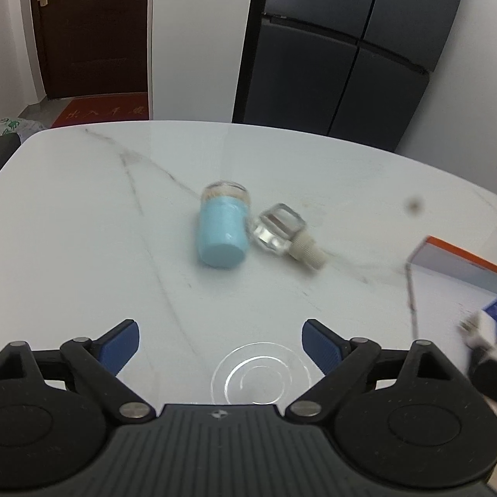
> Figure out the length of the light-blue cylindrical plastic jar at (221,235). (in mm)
approximately 77 millimetres
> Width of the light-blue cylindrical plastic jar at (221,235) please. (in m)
approximately 0.038 metres
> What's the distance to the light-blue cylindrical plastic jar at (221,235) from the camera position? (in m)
approximately 0.227 metres
